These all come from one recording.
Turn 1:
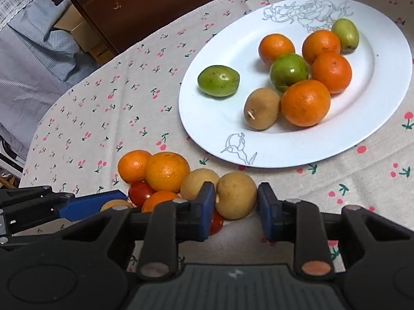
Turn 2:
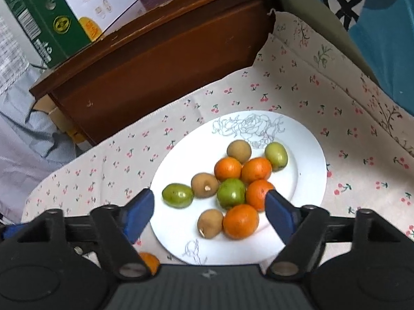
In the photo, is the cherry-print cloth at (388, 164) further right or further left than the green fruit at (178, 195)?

right

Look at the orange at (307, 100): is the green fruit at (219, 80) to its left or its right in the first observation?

left

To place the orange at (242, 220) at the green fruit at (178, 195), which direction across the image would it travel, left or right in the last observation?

left

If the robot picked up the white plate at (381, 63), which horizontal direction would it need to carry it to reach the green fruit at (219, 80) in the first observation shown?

left

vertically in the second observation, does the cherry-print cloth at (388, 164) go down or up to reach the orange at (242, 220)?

down

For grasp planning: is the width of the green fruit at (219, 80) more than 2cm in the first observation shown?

yes

